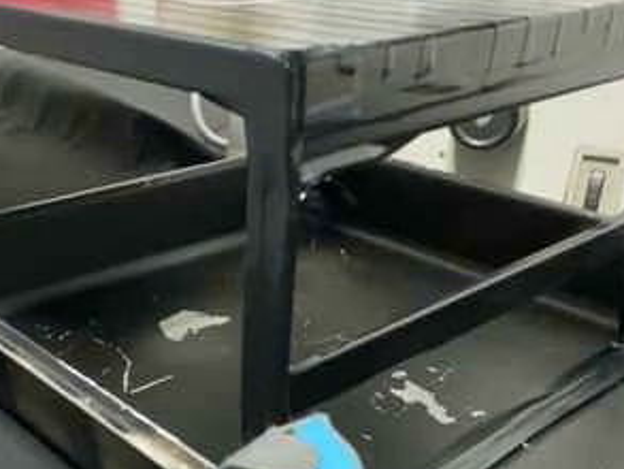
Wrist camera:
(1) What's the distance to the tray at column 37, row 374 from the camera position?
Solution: 30.2 centimetres
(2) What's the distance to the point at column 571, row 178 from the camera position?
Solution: 54.6 centimetres
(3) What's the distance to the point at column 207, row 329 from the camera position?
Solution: 41.6 centimetres
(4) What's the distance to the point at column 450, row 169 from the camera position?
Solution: 56.1 centimetres
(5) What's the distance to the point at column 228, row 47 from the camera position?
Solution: 21.3 centimetres
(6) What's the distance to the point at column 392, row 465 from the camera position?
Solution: 32.6 centimetres
